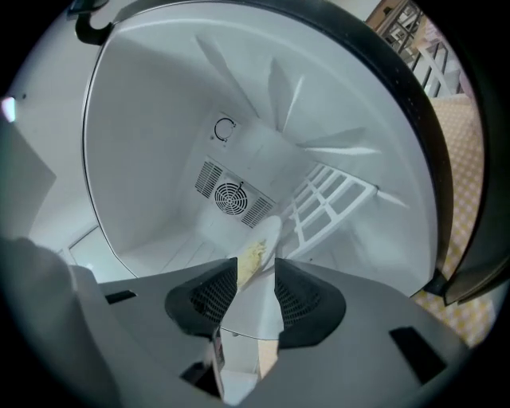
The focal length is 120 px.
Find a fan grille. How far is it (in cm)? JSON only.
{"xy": [231, 198], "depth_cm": 27.0}
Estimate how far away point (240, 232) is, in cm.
31.9
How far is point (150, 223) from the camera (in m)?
0.238
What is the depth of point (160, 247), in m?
0.247
